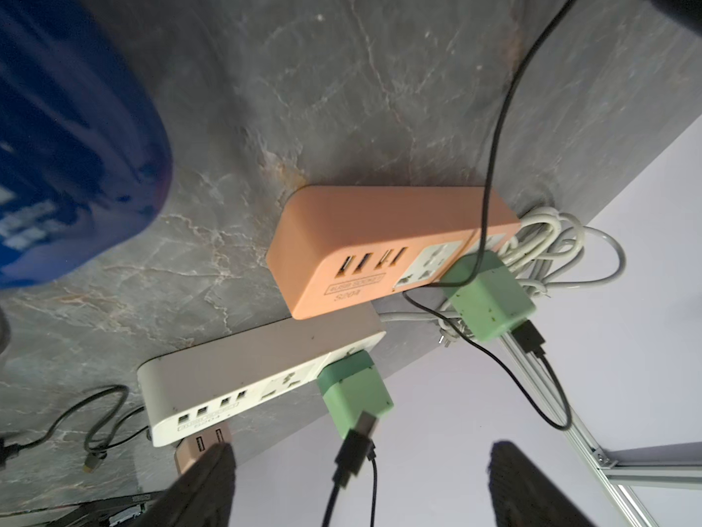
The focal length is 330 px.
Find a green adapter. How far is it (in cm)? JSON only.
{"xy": [354, 392], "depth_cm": 23.6}
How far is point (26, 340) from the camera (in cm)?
12.0
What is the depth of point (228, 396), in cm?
18.6
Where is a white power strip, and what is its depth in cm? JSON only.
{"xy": [200, 384], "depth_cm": 17.8}
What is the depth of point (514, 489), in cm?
8.0
